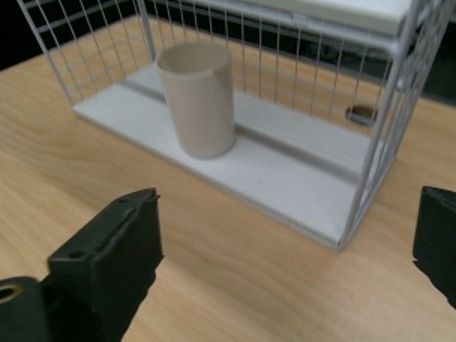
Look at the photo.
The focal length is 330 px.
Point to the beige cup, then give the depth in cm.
x=197, y=96, 30.0 centimeters
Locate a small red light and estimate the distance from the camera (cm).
This photo doesn't show any small red light.
